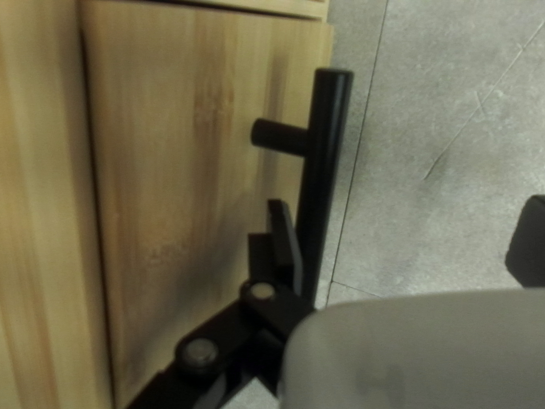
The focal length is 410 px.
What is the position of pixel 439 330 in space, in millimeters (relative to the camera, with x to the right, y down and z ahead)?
(31, 23, 77)

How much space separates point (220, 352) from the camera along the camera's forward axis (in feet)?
0.325

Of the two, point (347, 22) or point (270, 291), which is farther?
point (347, 22)

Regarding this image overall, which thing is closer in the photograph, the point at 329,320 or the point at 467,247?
the point at 329,320

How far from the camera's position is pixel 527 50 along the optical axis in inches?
6.92

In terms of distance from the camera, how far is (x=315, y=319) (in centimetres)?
8.3

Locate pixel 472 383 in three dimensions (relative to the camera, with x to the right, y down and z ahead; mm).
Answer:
(32, 29, 67)

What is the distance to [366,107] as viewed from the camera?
0.210 meters

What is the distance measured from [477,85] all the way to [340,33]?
6.7 cm

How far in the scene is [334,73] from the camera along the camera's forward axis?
0.413 ft

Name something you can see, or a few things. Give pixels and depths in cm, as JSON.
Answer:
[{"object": "black handle", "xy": [324, 152], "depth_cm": 13.4}]

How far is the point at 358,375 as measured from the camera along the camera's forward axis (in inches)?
2.75

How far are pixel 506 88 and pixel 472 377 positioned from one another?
155 mm

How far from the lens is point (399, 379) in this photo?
6.8 centimetres

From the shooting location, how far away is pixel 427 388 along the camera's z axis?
6.7 centimetres

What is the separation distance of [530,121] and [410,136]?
0.049 m

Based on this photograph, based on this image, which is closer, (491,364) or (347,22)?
(491,364)
